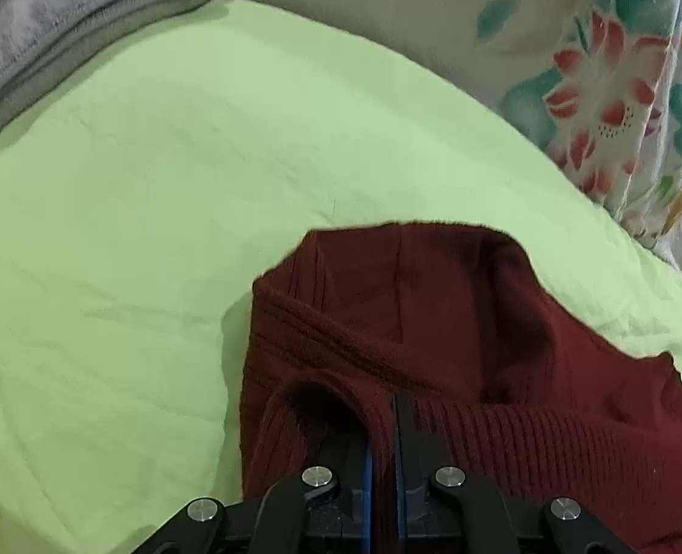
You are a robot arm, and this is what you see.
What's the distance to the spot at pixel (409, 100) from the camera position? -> About 28.2 cm.
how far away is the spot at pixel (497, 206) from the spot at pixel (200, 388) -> The distance is about 23.8 cm.
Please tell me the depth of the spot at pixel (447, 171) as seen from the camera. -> Somewhere near 25.9 cm.
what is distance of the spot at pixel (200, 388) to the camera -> It's roughly 12.4 cm from the lens.
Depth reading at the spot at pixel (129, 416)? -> Roughly 10.7 cm.
